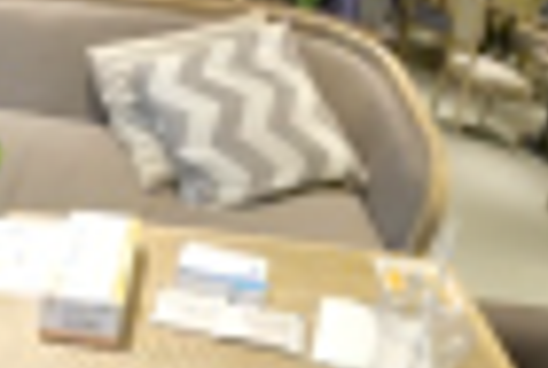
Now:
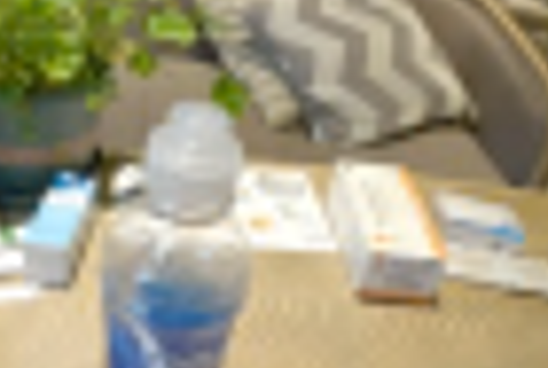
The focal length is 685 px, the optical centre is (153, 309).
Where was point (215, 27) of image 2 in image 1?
[107, 90]
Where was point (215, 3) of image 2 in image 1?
[110, 66]
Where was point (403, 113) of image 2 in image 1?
[277, 175]
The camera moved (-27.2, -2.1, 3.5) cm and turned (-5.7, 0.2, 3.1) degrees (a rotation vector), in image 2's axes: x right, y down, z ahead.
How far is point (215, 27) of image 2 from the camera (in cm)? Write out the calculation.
Same point in image 1: (107, 90)
Lens distortion: too large to triangulate
Estimated depth ≈ 130.5 cm
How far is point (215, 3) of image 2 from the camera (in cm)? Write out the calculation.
Same point in image 1: (110, 66)
Lens distortion: too large to triangulate
Estimated depth ≈ 130.3 cm
